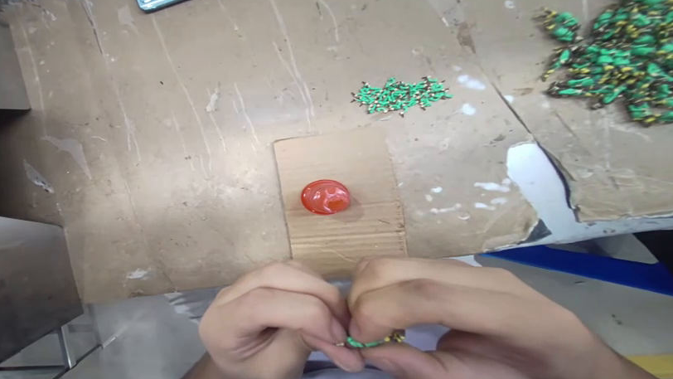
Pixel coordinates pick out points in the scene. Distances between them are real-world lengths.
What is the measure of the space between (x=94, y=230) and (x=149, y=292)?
97mm

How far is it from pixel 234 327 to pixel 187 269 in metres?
0.134

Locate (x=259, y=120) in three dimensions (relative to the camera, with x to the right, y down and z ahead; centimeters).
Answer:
(-6.5, -7.9, 21.8)

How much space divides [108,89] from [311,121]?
19.4 centimetres

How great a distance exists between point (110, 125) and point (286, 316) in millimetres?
257

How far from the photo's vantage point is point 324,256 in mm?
224

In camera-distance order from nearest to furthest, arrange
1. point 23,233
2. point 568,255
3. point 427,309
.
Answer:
point 427,309, point 23,233, point 568,255

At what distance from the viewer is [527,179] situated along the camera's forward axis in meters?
0.254

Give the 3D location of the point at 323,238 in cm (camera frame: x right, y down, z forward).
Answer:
(-1.2, 5.4, 22.5)

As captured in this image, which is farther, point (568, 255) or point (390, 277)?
point (568, 255)

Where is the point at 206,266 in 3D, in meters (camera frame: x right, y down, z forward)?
(-0.114, 0.093, 0.209)

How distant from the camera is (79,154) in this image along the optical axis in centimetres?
18.8

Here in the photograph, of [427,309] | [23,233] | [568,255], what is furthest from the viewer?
[568,255]

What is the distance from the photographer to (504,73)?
0.809 ft

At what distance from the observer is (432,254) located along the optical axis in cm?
24.2

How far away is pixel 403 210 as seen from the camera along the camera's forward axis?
0.778ft

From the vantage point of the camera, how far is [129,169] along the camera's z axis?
197 millimetres

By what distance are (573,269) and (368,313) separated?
1.055 m

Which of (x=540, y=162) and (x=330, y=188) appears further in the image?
(x=540, y=162)

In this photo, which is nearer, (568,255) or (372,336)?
(372,336)

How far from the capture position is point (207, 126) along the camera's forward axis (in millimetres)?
211

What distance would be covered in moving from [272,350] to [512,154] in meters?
0.244

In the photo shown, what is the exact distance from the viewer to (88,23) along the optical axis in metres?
0.186
